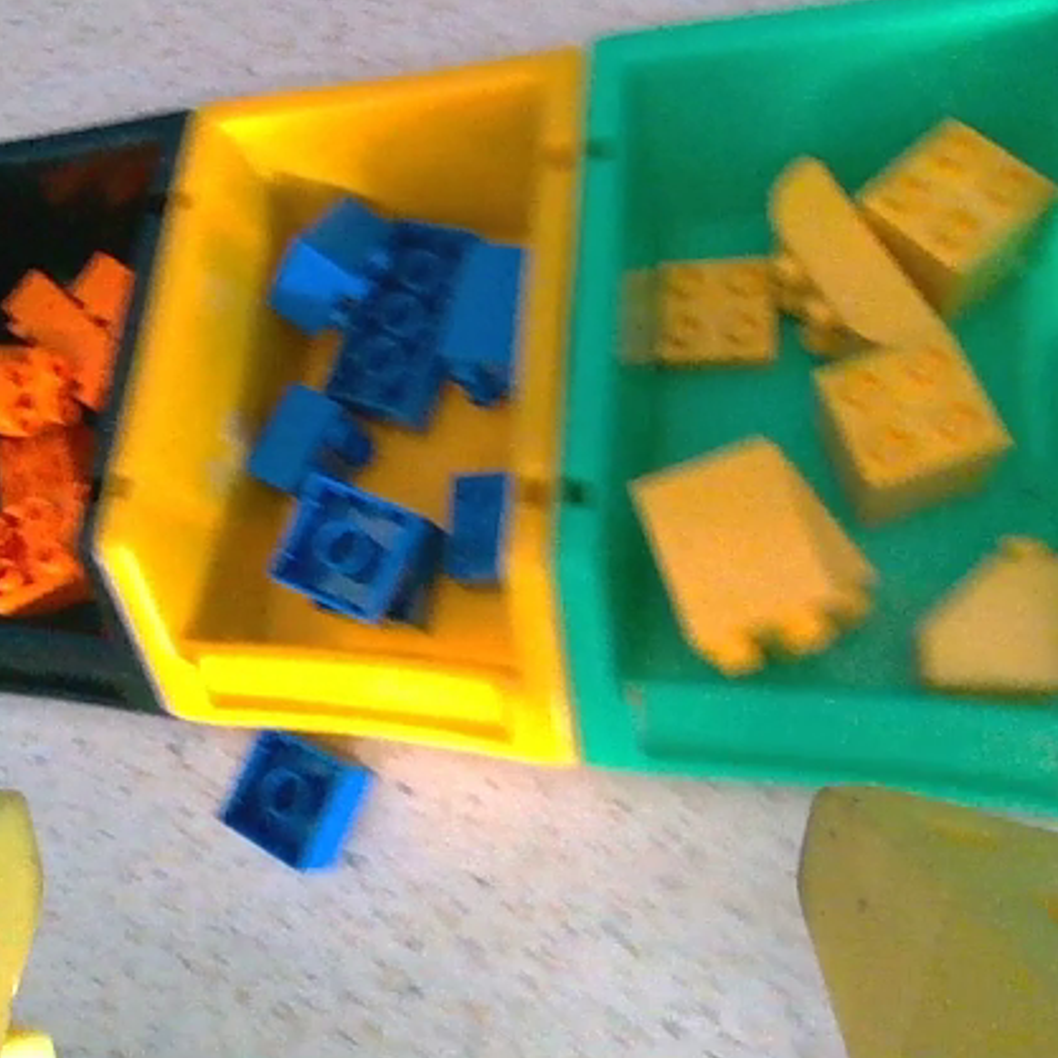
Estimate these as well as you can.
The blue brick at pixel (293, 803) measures 1.4 inches across.
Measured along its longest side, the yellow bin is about 7.1 inches.
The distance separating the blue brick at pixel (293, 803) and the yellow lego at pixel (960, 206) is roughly 9.3 inches.
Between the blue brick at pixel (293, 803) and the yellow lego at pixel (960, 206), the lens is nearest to the yellow lego.
